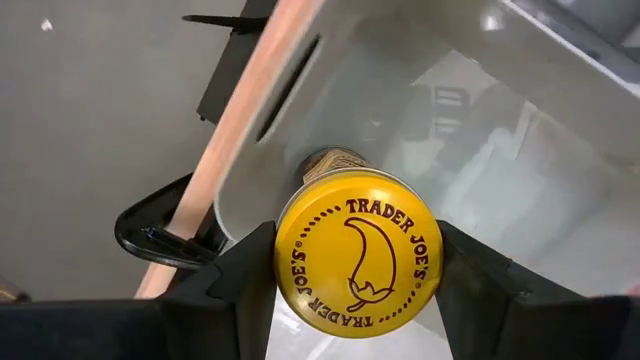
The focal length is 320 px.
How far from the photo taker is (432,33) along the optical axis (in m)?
0.177

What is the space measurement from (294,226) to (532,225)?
0.182 metres

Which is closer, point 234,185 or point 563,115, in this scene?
point 234,185

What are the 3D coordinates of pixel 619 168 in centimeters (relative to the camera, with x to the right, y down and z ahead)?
(16.7, -0.8, 18.0)

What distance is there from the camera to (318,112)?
200mm

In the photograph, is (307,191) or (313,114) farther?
(313,114)

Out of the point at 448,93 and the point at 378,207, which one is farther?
the point at 448,93

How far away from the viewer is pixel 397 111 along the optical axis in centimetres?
19.3

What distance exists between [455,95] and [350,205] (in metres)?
0.137

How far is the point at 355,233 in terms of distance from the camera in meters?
0.082

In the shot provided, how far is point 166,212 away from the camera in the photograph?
25.0 centimetres

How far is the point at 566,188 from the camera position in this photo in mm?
190

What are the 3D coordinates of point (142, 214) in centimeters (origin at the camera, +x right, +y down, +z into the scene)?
(-13.5, 2.4, 24.3)

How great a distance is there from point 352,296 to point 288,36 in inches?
5.45

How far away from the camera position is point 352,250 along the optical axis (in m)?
0.083

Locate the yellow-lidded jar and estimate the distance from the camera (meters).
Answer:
[359,262], 0.083 meters

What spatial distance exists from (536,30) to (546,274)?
6.49 inches

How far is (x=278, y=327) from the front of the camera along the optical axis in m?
0.260
